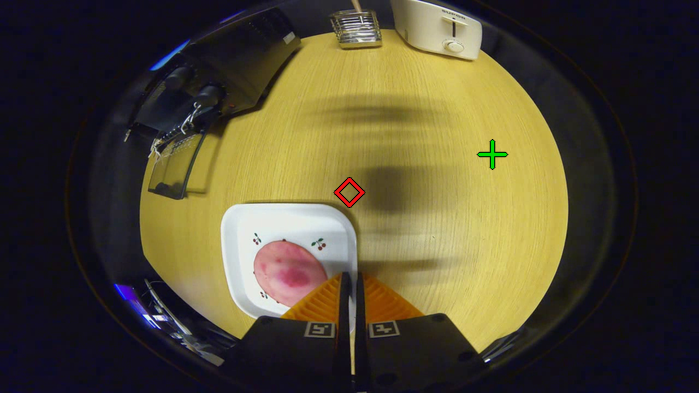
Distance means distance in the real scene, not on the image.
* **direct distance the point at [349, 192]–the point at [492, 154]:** 161 millimetres.
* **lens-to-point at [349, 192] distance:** 158 millimetres.
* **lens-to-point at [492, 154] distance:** 139 millimetres.
